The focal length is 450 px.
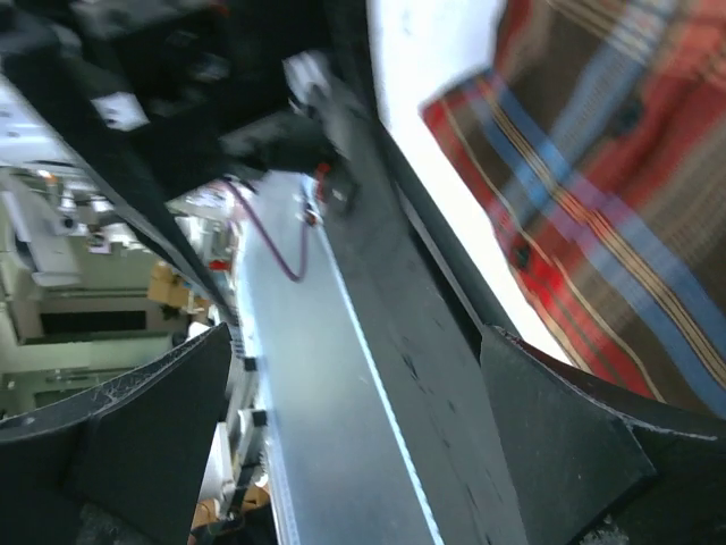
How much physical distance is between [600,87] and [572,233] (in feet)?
0.18

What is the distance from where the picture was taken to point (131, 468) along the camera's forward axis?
0.08 metres

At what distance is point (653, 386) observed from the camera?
0.14 m

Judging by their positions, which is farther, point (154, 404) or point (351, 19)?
point (351, 19)

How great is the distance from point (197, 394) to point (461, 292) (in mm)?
216

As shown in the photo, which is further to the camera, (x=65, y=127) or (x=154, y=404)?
(x=65, y=127)

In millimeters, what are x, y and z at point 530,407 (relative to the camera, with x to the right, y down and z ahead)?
(41, 32, 107)

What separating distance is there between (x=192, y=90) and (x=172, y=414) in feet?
0.49

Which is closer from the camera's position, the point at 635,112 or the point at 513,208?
the point at 635,112

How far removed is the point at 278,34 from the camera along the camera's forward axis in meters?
0.19

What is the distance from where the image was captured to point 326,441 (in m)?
0.51

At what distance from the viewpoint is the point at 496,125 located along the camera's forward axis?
214mm

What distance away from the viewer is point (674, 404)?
13.9cm

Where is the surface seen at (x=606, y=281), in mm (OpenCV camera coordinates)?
(88, 3, 158)

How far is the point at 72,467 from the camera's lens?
67mm

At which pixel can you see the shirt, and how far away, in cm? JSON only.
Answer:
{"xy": [614, 193], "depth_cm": 15.4}

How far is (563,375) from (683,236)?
0.08 metres

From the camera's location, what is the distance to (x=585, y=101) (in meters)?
0.17
